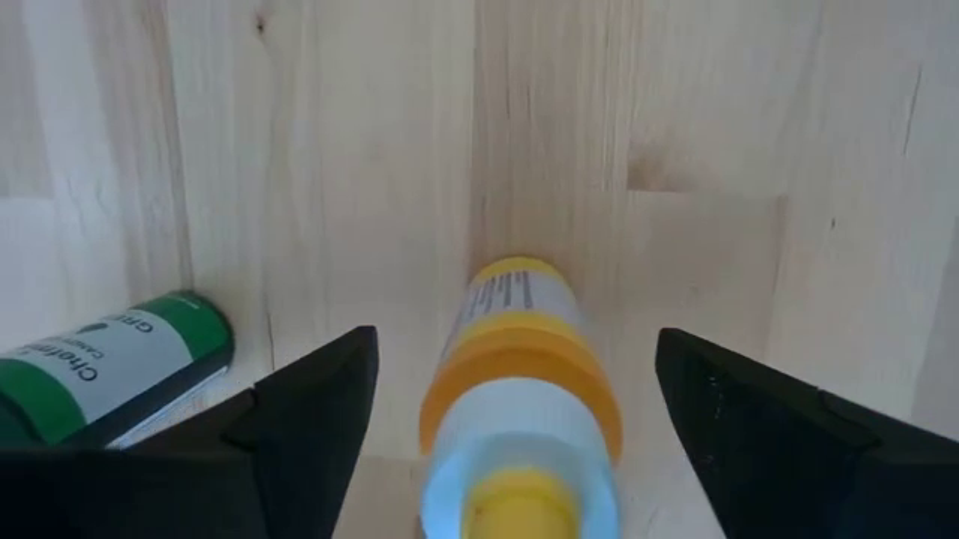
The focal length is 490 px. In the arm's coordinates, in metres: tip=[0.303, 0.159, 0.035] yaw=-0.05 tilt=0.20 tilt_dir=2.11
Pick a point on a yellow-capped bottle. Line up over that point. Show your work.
Yellow-capped bottle: pixel (516, 381)
Spot straight below the gripper: (524, 349)
Offset right in the picture ≈ -0.001 m
Offset up in the picture ≈ 0.009 m (measured parallel to the ground, though from here the point appears below the landing spot)
Picture right, in the arm's axes = (cos(yaw), sin(yaw)) = (cos(-0.05), sin(-0.05)) = (0.999, -0.050)
Picture up, in the arm's axes = (-sin(yaw), cos(yaw)) = (0.050, 0.999)
Move = offset right · picture right + offset up · picture up = -0.001 · (0.999, -0.050) + 0.009 · (0.050, 0.999) = (-0.001, 0.009) m
New position = tip + move = (0.303, 0.159) + (-0.001, 0.009) = (0.302, 0.168) m
Distance to move = √((-0.001)² + 0.009²) = 0.009 m
Lined up already (within 0.02 m)? 0.009 < 0.02, so yes
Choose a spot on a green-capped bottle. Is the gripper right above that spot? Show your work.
Green-capped bottle: pixel (111, 367)
Spot straight below the gripper: (524, 349)
Offset right in the picture ≈ -0.104 m
Offset up in the picture ≈ -0.010 m
Picture right, in the arm's axes = (cos(yaw), sin(yaw)) = (cos(-0.05), sin(-0.05)) = (0.999, -0.050)
Picture up, in the arm's axes = (-sin(yaw), cos(yaw)) = (0.050, 0.999)
Move = offset right · picture right + offset up · picture up = -0.104 · (0.999, -0.050) + (-0.010) · (0.050, 0.999) = (-0.104, -0.005) m
New position = tip + move = (0.303, 0.159) + (-0.104, -0.005) = (0.199, 0.154) m
Distance to move = √((-0.104)² + (-0.005)²) = 0.104 m
Lined up (within 0.02 m)? 0.104 ≥ 0.02, so no
